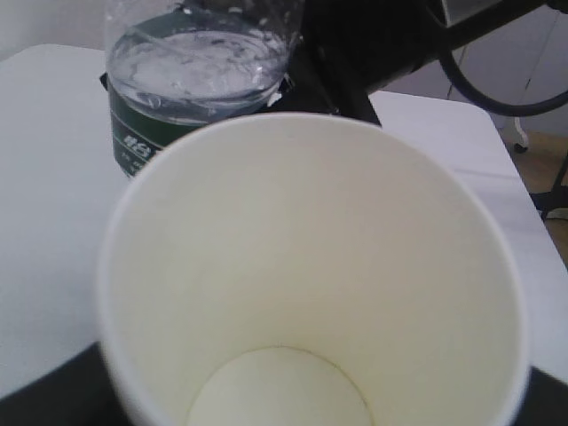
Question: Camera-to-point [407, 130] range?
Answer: 464 mm

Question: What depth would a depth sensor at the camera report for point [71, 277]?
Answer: 272 mm

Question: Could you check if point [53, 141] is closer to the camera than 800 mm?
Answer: Yes

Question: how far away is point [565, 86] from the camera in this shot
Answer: 2149 mm

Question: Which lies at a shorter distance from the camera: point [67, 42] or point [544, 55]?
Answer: Point [67, 42]

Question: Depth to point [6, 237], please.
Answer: 295 mm

